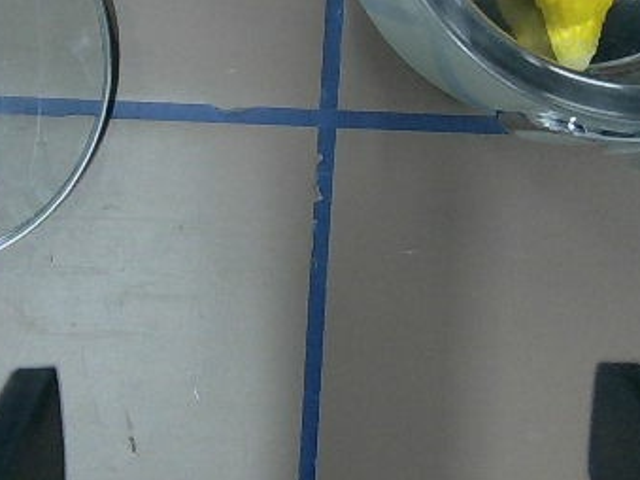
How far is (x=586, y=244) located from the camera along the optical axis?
512 millimetres

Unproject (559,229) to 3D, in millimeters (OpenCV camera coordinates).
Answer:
(135, -6, 509)

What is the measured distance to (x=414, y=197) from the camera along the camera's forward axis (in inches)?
19.68

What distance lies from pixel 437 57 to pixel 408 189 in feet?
0.420

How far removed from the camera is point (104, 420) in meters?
0.514

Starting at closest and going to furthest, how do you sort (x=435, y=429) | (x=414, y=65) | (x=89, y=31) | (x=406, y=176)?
(x=414, y=65), (x=89, y=31), (x=406, y=176), (x=435, y=429)

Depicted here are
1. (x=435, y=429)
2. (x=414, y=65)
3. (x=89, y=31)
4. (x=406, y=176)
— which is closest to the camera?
(x=414, y=65)

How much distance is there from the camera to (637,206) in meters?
0.510

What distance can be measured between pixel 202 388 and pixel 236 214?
0.104 meters

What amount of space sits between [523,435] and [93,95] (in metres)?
0.315

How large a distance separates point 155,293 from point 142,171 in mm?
71

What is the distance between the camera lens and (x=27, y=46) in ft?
1.528

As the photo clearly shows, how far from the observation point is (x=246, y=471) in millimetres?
526

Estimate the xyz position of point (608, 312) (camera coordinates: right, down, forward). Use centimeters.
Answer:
(16.5, 4.1, 52.2)

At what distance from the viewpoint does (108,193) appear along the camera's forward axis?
487mm

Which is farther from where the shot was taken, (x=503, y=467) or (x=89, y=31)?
(x=503, y=467)

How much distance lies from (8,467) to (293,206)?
38.6cm

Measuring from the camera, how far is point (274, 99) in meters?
0.483

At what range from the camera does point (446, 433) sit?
530 mm

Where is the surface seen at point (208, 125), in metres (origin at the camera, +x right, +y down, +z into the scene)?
(-0.062, -0.063, 0.483)

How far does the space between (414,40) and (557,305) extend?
20.5 centimetres

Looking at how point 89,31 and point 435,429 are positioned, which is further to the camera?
point 435,429

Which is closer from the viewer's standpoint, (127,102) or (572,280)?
(127,102)
